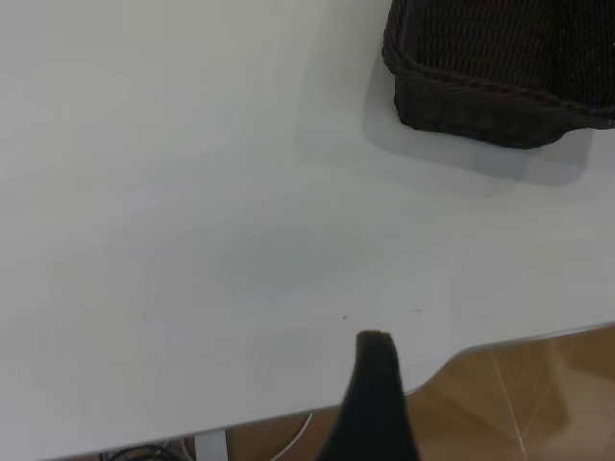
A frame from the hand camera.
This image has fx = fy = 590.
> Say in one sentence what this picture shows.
It shows a white table seen from above with a dark woven basket in the upper right corner and a blurry black gripper part at the bottom.
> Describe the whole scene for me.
A mostly bare white tabletop fills most of the view, with a dark brown woven basket partly visible at the top right. Below the table edge there is a brown floor with some cables at the lower left. A blurry black part, likely the gripper's finger, sticks up from the bottom edge.
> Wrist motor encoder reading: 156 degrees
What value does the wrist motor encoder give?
156 degrees
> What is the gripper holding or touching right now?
Nothing visible
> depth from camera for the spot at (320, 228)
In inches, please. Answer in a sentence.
That's 19.8 inches.
